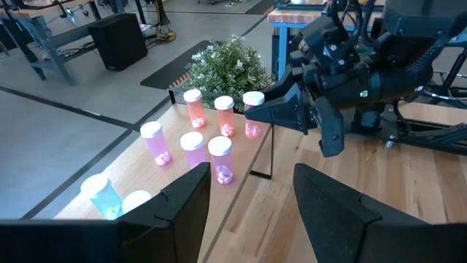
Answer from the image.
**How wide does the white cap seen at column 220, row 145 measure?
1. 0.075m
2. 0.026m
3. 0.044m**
2

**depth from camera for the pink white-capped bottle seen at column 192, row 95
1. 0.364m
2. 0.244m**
1

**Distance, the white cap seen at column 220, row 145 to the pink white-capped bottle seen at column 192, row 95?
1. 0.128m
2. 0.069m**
1

